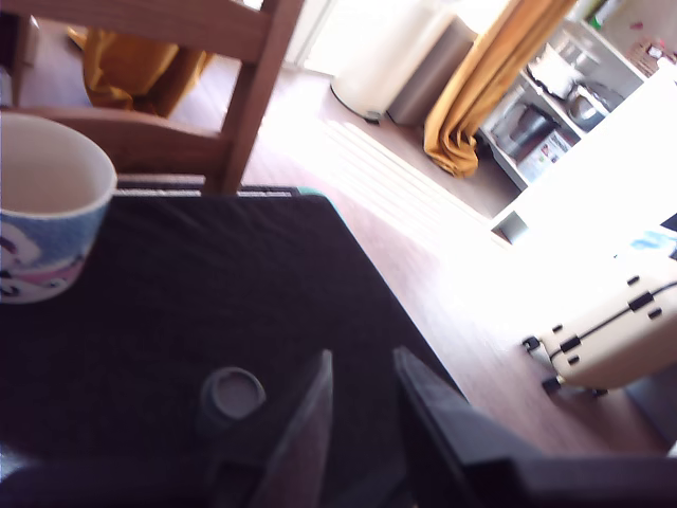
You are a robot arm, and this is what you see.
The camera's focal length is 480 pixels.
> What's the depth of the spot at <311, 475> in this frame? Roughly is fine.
~0.10 m
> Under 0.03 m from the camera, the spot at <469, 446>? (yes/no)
no
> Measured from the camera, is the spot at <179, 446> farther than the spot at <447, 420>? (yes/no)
yes
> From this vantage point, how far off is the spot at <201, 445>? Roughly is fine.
~0.29 m
